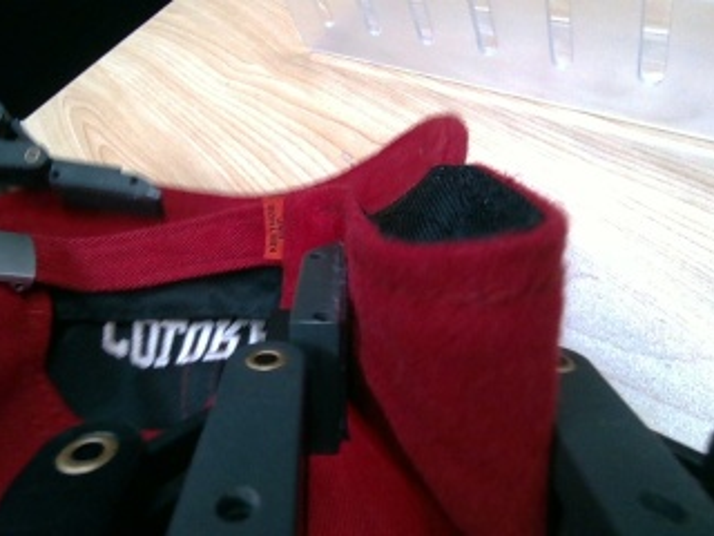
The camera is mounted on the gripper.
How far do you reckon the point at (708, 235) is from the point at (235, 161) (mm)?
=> Approx. 258 millimeters.
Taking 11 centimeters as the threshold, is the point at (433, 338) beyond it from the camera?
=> No.
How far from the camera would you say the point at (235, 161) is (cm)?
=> Approx. 31.7 centimeters.
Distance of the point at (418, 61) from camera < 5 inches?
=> No.
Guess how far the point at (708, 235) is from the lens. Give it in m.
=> Approx. 0.200 meters.
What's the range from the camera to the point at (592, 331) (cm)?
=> Approx. 19.6 centimeters.
